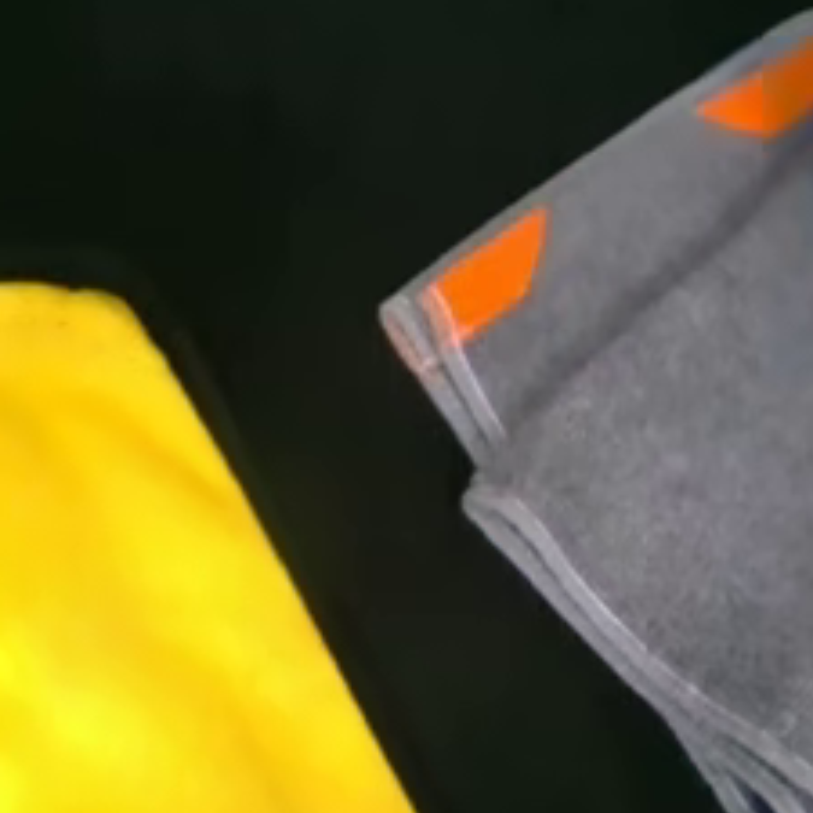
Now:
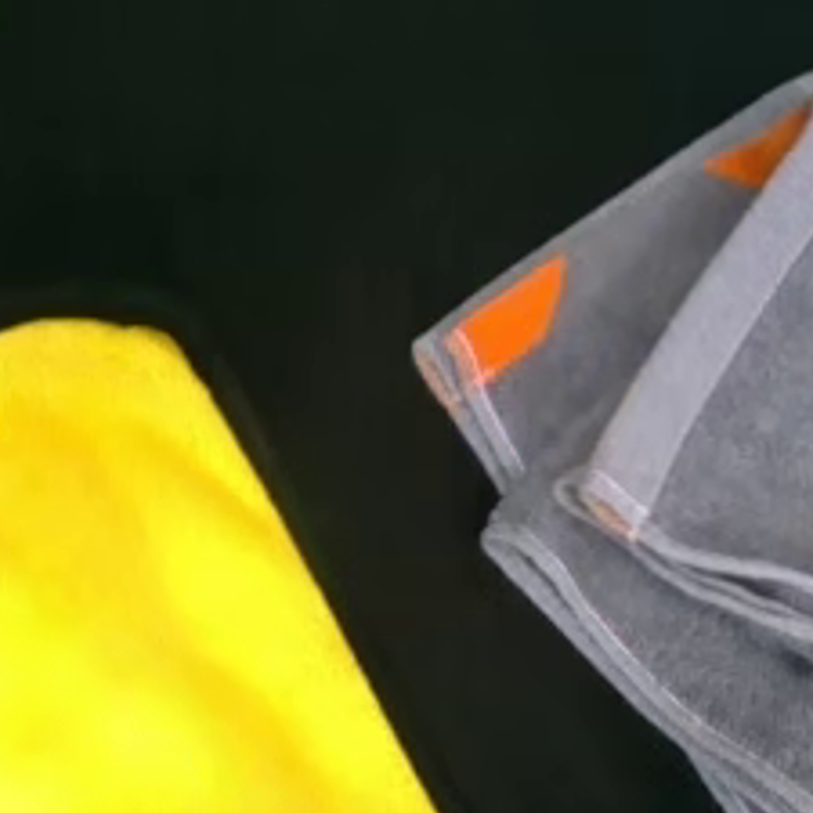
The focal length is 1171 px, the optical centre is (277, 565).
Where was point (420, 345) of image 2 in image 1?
[390, 305]
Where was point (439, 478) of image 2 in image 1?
[409, 445]
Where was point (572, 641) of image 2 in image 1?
[553, 615]
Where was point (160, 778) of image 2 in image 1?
[116, 767]
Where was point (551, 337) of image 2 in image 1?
[529, 293]
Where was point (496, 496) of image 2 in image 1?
[472, 462]
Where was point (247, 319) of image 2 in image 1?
[206, 277]
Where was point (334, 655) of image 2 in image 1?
[299, 634]
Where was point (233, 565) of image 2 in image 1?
[191, 540]
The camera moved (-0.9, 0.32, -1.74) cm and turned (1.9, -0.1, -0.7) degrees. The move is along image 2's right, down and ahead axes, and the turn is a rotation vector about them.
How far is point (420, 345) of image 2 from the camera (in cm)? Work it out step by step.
Same point in image 1: (390, 305)
Lens distortion: small
Without the rotation = (390, 305) rotated by (-1.9, 0.1, 0.7) degrees = (394, 347)
Disparity in x = 394 − 420 = -26 px
Pixels from centre = 394 − 277 = 117 px
Depth = (focal length × move right − pixels from centre × move ahead) / disparity = (1171 × (-0.9) − 117 × (-1.74)) / (-26) = (-1053.9 − (-203.58)) / (-26) = -850.32 / (-26) = 32.7 cm
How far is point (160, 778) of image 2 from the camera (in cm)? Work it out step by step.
Same point in image 1: (116, 767)
Lens distortion: small
Without the rotation = (116, 767) rotated by (-1.9, 0.1, 0.7) degrees = (114, 805)
Disparity in x = 114 − 160 = -46 px
Pixels from centre = 114 − 277 = -163 px
Depth = (focal length × move right − pixels from centre × move ahead) / disparity = (1171 × (-0.9) − (-163) × (-1.74)) / (-46) = (-1053.9 − 283.62) / (-46) = -1337.52 / (-46) = 29.1 cm
